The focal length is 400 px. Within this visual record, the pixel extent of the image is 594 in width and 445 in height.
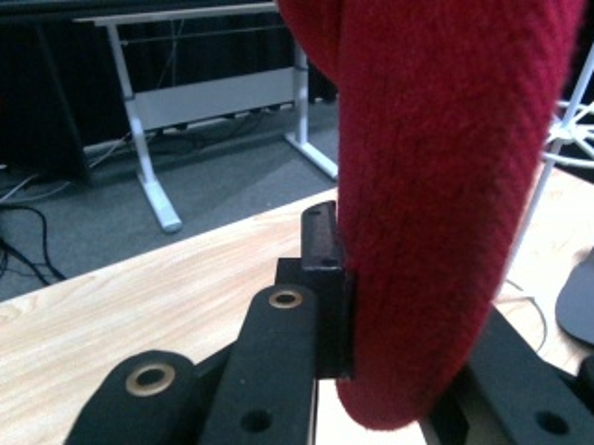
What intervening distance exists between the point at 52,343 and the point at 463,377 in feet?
1.358

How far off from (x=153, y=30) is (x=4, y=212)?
92.1 centimetres

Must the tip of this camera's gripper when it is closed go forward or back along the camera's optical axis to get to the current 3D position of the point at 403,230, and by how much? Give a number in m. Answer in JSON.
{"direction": "back", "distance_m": 0.053}

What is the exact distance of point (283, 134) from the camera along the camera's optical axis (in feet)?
6.992

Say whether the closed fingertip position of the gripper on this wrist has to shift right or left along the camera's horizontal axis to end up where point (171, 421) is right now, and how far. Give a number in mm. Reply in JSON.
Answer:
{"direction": "left", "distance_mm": 29}

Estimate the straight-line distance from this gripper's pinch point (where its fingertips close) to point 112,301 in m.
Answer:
0.376

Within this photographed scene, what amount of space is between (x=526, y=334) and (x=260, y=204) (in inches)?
51.03

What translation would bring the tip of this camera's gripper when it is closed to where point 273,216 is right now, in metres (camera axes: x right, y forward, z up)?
(-0.044, 0.429, 0.016)

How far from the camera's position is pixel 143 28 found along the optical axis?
161.2cm

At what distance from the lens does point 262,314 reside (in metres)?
0.072

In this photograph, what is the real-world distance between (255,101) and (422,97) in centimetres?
181.9

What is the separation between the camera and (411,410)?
71mm

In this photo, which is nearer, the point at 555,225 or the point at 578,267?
the point at 578,267

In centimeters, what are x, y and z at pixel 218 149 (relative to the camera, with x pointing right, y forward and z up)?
(-38.8, 200.8, 36.2)

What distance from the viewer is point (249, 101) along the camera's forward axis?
1.770m

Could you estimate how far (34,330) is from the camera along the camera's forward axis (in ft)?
1.280

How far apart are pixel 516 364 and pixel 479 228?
0.024m

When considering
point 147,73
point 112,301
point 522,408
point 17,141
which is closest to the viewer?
point 522,408

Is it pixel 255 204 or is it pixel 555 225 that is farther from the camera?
pixel 255 204

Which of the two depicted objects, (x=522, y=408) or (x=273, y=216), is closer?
(x=522, y=408)

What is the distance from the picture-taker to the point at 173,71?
1.781 metres

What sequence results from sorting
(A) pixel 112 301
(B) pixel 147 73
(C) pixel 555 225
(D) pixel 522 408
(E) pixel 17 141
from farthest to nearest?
1. (B) pixel 147 73
2. (E) pixel 17 141
3. (C) pixel 555 225
4. (A) pixel 112 301
5. (D) pixel 522 408

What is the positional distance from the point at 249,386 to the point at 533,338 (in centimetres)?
40.5

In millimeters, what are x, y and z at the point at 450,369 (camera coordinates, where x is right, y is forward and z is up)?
(25, 64, -24)

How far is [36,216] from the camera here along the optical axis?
1.574 m

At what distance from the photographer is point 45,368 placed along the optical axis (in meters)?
0.358

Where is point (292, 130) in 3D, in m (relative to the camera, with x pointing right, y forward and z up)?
(-0.023, 2.171, 0.494)
